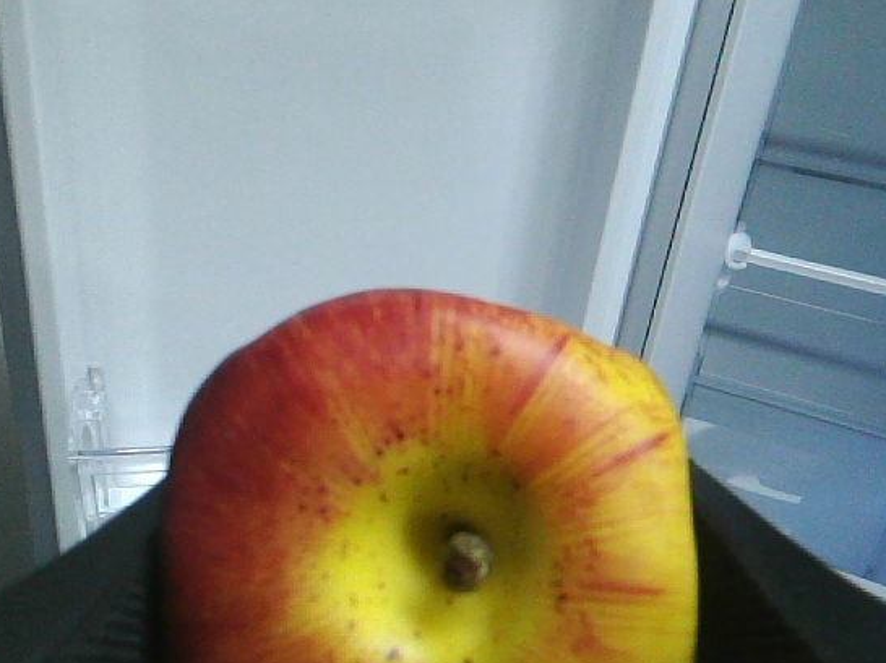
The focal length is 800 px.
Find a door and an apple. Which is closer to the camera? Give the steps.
Door: pixel (335, 140), depth ≈ 42.0 cm
Apple: pixel (434, 500), depth ≈ 8.8 cm
Comparison: 8.8 < 42.0
Closer to the camera: apple
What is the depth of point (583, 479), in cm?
8.5
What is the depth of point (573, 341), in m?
0.093
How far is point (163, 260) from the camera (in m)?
0.431
